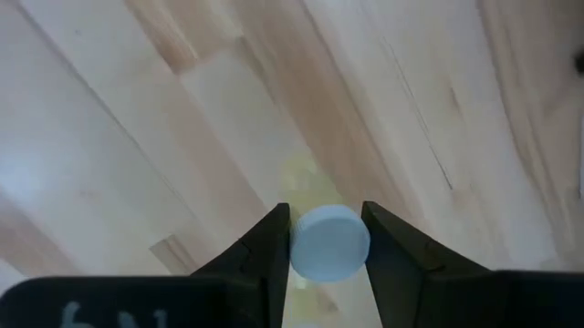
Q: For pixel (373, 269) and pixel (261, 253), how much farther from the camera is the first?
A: 0.02 metres.
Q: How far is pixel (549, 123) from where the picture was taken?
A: 0.18 metres.
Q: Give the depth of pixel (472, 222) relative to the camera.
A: 0.21 metres.
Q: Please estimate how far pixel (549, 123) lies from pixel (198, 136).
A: 0.22 metres.
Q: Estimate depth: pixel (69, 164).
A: 0.18 metres.
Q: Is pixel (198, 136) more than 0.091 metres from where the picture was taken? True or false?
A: True.
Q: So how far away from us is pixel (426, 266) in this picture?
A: 0.06 metres.
